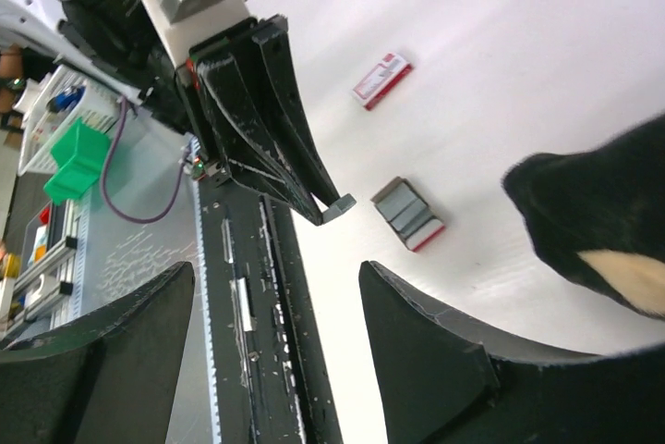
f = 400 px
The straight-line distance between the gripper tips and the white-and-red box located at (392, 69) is 0.385 m.
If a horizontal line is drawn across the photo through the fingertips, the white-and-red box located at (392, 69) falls above it.
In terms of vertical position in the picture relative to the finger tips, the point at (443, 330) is further down.
